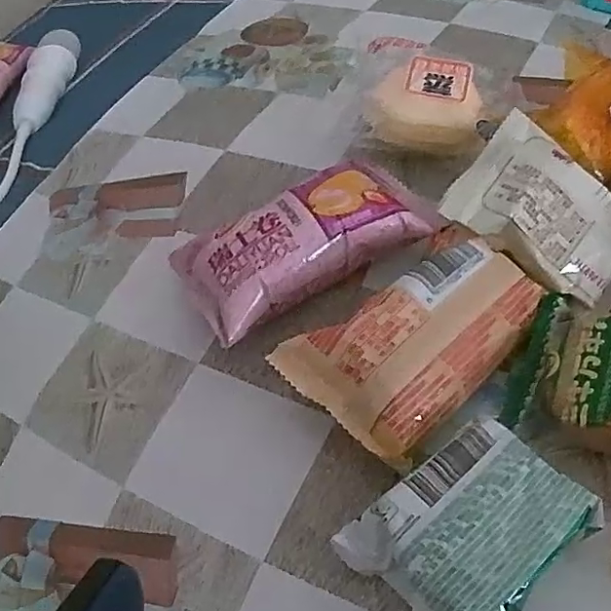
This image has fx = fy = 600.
> Is this statement true or false: the barcode is not to the left of the pink pillow pack?
True
> Viewing this photo on a small screen that starts at the top and scrolls down, which of the barcode or the pink pillow pack comes into view first?
The pink pillow pack
> Which sits closer to the frame's left border: the barcode or the pink pillow pack?
The pink pillow pack
> Does a band rising from the image's bottom edge touch the pink pillow pack before it touches the barcode?
No
